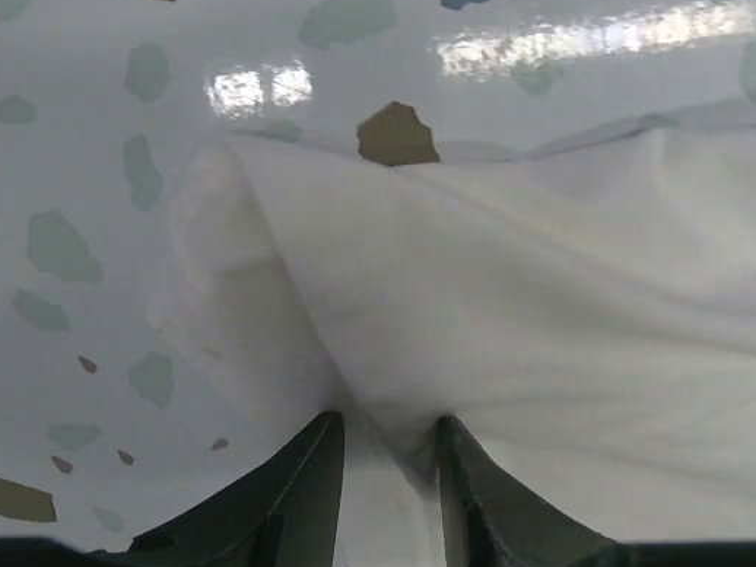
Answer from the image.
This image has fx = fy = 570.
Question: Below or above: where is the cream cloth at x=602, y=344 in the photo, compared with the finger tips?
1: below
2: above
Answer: 2

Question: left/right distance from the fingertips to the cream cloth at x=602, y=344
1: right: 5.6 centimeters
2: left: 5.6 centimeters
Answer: 1

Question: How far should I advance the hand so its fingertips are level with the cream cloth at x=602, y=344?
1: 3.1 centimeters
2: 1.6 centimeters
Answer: 2

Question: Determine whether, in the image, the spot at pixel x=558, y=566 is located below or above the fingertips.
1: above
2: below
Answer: 2

